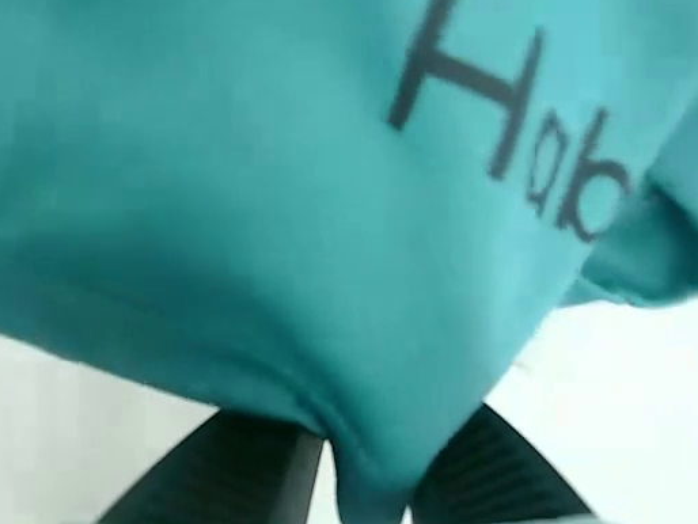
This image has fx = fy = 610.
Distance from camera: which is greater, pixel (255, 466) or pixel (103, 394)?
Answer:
Pixel (103, 394)
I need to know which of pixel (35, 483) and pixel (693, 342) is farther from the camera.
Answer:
Pixel (35, 483)
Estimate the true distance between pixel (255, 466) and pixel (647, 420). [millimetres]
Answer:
142 millimeters
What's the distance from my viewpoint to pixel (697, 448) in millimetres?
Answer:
189 millimeters
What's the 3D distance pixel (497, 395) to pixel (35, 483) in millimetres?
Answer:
160 millimeters
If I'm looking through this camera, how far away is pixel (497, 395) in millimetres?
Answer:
187 millimeters
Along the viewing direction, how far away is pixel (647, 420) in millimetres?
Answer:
186 millimeters
